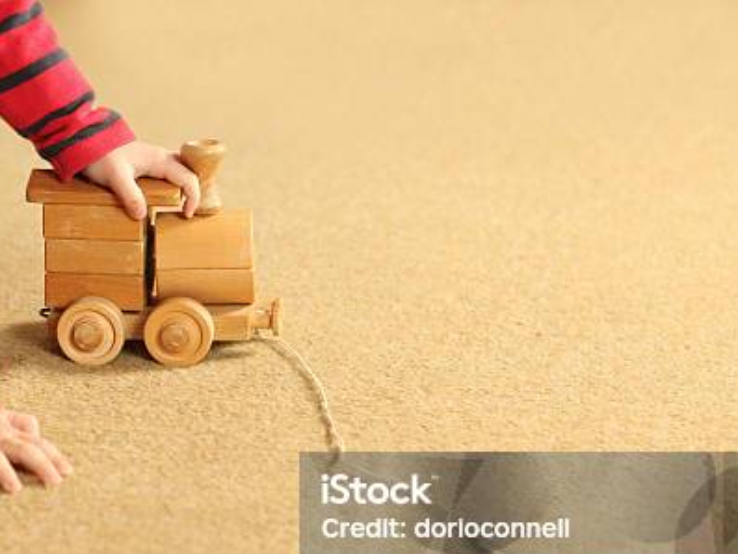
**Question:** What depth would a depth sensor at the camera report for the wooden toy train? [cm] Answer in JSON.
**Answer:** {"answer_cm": 174}

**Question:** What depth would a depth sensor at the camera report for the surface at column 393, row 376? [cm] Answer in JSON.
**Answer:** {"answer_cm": 170}

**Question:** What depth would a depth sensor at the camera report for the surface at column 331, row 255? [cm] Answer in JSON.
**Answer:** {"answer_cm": 200}

